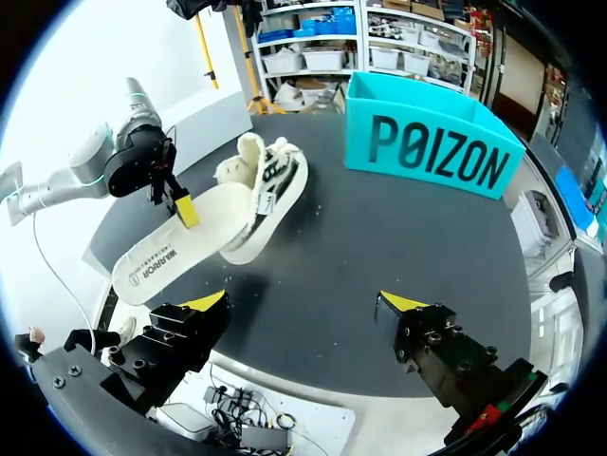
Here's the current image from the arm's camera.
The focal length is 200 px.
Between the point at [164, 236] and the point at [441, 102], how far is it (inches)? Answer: Around 28 in.
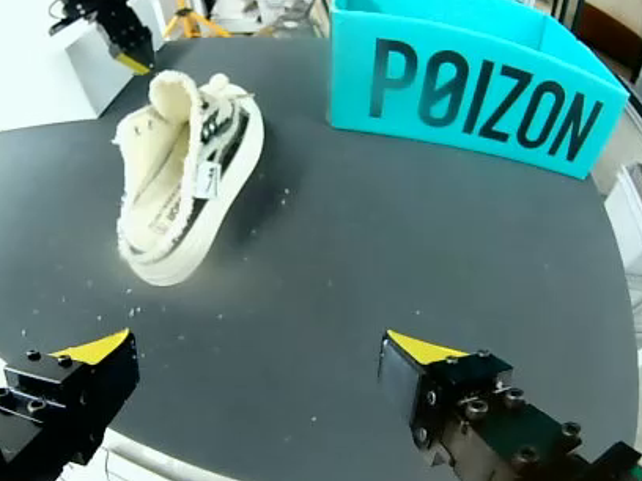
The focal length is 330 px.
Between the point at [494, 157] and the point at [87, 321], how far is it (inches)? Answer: Around 20 in.
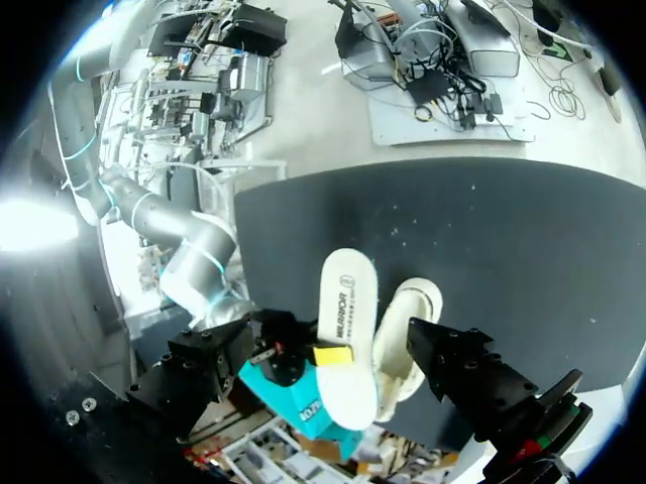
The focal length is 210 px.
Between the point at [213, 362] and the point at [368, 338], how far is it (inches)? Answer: Around 6 in.
